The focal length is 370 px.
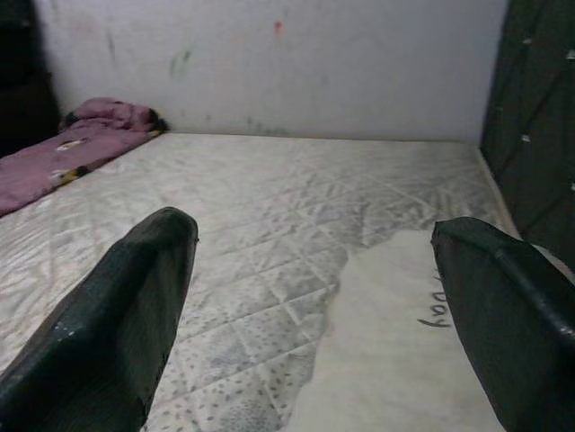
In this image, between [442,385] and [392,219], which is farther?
[392,219]

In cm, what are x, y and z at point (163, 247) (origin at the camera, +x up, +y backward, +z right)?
(-0.8, -7.6, -2.7)

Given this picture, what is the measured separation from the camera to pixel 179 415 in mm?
469

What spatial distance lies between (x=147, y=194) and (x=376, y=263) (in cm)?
76.7

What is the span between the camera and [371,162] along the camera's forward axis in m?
1.122

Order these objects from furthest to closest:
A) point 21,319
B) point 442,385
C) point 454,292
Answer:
1. point 21,319
2. point 442,385
3. point 454,292

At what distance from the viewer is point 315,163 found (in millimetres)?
1149

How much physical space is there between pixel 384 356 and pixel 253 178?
0.797m

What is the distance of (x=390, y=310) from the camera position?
395 mm

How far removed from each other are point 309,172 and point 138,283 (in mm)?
1038

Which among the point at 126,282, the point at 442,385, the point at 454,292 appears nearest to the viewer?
the point at 126,282

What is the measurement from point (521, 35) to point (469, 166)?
33.9cm

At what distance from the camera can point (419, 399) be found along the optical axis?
0.311 meters

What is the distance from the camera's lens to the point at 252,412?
1.531 feet

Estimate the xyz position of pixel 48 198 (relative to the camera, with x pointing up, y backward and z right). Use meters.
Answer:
(0.039, -1.076, -0.716)

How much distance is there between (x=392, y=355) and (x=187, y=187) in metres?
0.845

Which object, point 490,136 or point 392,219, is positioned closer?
point 392,219

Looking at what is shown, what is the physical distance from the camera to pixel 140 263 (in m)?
0.068

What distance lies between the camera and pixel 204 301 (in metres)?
0.649

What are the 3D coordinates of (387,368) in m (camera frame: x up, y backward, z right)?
(-0.146, -0.338, 0.091)

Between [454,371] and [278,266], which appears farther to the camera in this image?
[278,266]

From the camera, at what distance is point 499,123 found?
96.3 cm

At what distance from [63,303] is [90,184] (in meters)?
1.229
